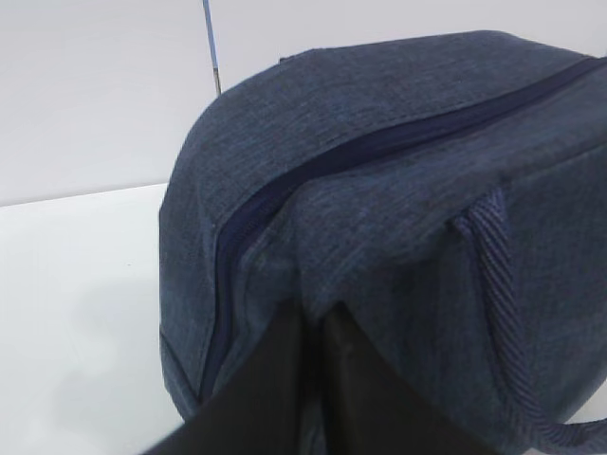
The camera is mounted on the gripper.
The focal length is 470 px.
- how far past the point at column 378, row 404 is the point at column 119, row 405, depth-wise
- Approx. 19.6 centimetres.
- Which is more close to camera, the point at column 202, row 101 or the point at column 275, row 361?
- The point at column 275, row 361.
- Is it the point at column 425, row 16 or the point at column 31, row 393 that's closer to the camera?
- The point at column 31, row 393.
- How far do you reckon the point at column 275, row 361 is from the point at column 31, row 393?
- Approx. 25.6 centimetres.
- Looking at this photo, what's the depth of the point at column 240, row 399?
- Approx. 7.5 centimetres.
